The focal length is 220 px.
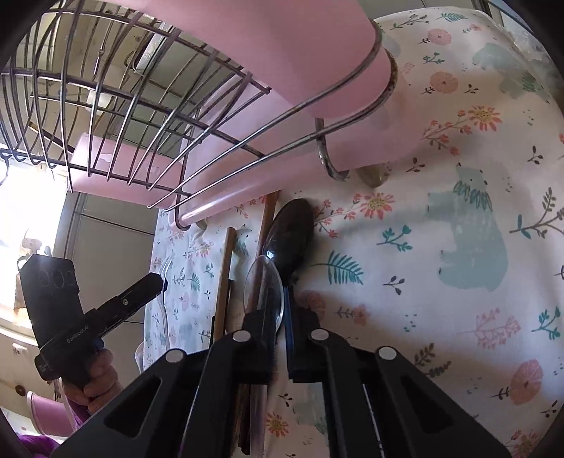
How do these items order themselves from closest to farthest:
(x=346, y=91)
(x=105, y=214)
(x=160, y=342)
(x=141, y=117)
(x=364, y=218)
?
(x=346, y=91)
(x=364, y=218)
(x=160, y=342)
(x=105, y=214)
(x=141, y=117)

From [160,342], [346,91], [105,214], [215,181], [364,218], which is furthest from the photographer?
[105,214]

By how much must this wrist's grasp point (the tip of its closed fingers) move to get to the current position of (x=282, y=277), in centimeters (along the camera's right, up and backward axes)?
(0.0, 1.4, -0.2)

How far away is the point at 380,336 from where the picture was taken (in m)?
0.091

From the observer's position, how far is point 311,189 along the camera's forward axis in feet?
0.464

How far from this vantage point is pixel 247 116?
153mm

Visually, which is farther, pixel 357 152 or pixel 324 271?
pixel 324 271

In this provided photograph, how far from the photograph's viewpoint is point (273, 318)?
0.095 metres

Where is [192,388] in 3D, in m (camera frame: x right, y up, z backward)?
(-0.033, -0.056, -0.063)

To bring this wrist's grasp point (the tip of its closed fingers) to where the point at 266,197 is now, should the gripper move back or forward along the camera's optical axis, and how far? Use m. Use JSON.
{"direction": "forward", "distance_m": 0.027}

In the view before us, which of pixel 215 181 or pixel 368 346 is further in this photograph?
pixel 215 181

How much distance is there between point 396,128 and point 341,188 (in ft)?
0.184

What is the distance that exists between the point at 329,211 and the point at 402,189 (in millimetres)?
47

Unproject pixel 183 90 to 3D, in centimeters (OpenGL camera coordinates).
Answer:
(-49.1, 75.0, -82.1)

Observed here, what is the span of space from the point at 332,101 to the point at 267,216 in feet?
0.307

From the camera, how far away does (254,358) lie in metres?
0.074

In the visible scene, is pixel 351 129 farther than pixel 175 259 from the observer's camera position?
No

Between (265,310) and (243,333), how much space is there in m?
0.020

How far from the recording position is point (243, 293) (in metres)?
0.158

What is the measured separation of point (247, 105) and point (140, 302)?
7.50 inches

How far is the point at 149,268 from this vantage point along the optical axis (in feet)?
2.424

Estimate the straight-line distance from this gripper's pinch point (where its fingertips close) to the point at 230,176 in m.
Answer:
0.088

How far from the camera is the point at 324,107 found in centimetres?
8.1

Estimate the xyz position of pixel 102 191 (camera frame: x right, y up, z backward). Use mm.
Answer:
(-178, 48, -159)

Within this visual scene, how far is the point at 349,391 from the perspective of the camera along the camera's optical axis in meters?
0.050

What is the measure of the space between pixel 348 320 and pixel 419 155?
0.323 feet

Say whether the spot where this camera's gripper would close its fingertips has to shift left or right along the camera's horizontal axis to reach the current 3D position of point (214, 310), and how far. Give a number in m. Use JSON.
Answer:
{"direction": "left", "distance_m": 0.062}
